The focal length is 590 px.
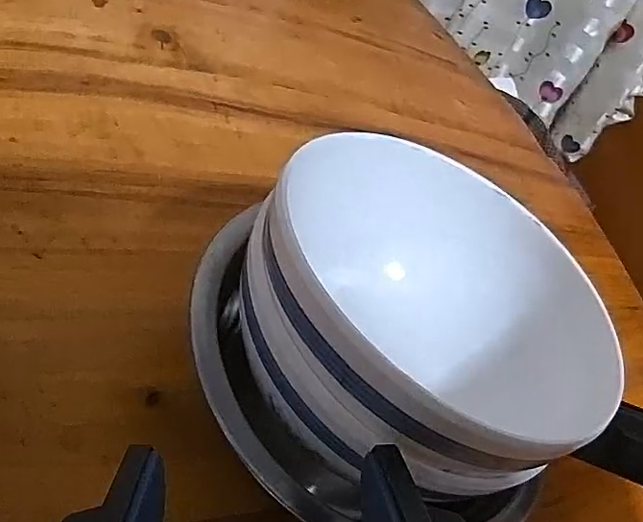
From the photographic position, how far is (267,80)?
332 millimetres

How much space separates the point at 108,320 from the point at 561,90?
0.990 meters

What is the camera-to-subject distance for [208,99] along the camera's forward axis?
292 mm

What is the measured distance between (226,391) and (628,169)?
107.5 cm

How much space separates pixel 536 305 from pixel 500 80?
926mm

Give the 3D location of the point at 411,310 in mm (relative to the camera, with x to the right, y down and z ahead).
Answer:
(27, 15, 176)

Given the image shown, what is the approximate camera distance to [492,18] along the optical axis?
903 mm

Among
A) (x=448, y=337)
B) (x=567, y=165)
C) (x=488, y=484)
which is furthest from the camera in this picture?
(x=567, y=165)

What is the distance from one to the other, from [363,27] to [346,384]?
40.5 cm

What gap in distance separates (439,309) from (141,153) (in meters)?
0.143

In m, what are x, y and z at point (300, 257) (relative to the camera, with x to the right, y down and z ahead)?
(-0.005, -0.001, 0.131)

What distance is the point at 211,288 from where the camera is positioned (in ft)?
0.520

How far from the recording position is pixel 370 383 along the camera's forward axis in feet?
0.405

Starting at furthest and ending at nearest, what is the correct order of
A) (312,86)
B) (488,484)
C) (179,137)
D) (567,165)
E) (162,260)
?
(567,165)
(312,86)
(179,137)
(162,260)
(488,484)

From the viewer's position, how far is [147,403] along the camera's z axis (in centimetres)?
17.3

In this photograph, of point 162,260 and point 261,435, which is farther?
point 162,260

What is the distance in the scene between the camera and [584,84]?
37.45 inches

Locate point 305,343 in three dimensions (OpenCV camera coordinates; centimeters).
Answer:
(-0.3, 1.8, 13.1)

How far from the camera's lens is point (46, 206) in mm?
201

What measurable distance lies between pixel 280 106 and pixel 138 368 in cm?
18.6

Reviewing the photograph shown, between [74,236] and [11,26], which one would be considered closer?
[74,236]

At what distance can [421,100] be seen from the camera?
16.33 inches
